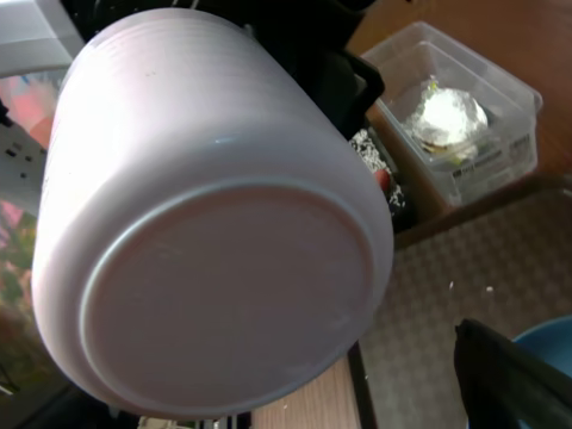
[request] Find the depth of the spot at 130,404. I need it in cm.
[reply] 6.7 centimeters.
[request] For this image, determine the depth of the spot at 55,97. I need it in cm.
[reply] 92.1 centimeters.
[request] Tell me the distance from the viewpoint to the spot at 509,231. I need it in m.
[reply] 0.413 meters.
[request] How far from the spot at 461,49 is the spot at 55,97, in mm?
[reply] 885 millimeters.
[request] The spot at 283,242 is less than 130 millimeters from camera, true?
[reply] Yes.
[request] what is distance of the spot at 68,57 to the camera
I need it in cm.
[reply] 23.7 centimeters.
